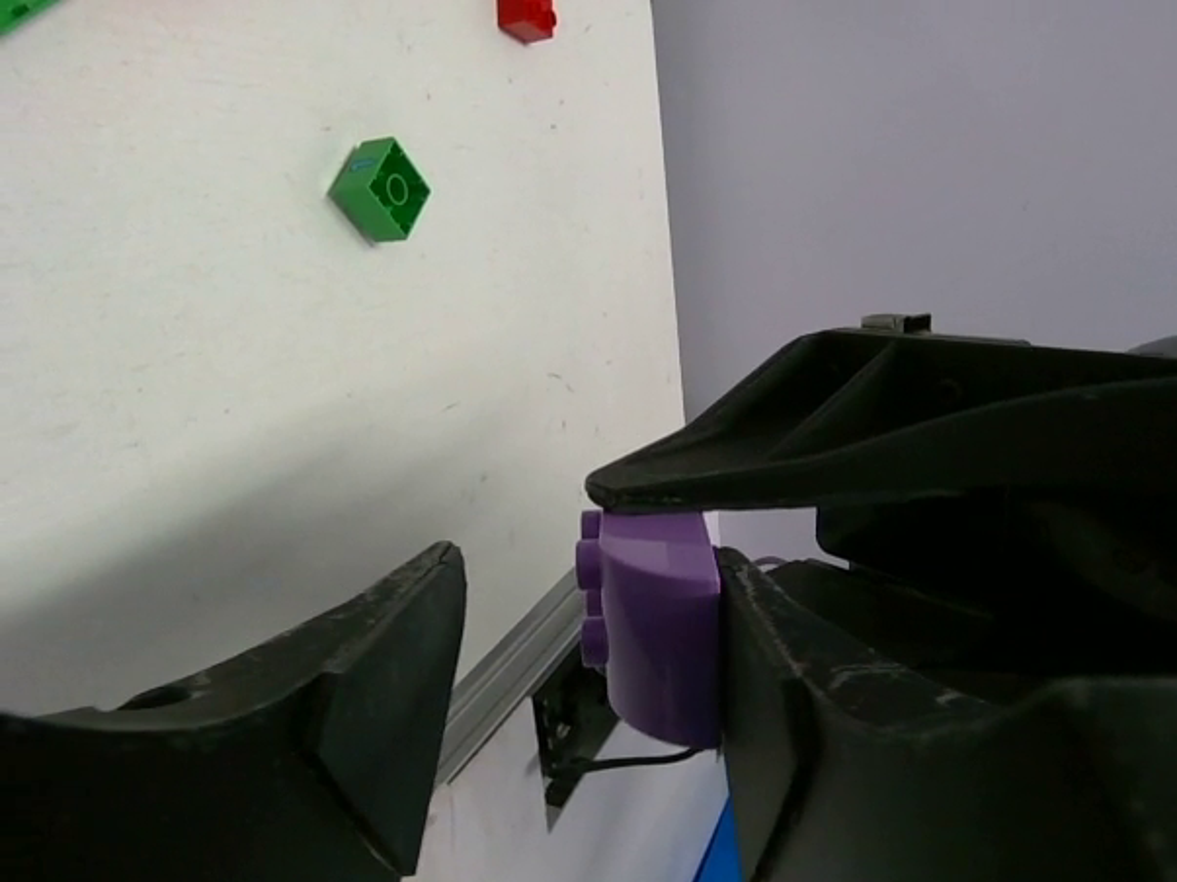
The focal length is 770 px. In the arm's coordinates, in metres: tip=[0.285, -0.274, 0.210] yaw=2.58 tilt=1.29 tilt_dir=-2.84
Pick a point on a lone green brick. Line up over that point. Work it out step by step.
Lone green brick: at (383, 192)
Where the gripper would land: (4, 513)
Error right in the picture ≈ 0.139 m
Error up in the picture ≈ 0.129 m
Picture right, in the arm's axes = (cos(yaw), sin(yaw)) = (cos(2.58), sin(2.58)) = (-0.846, 0.533)
Picture up, in the arm's axes = (-sin(yaw), cos(yaw)) = (-0.533, -0.846)
Move = error right × picture right + error up × picture up = 0.139 × (-0.846, 0.533) + 0.129 × (-0.533, -0.846) = (-0.186, -0.035) m
Target = tip + move = (0.285, -0.274) + (-0.186, -0.035) = (0.099, -0.309) m
Length of the move = √((-0.186)² + (-0.035)²) = 0.189 m
Lined up to begin with (within 0.02 m)? 0.189 ≥ 0.02, so no
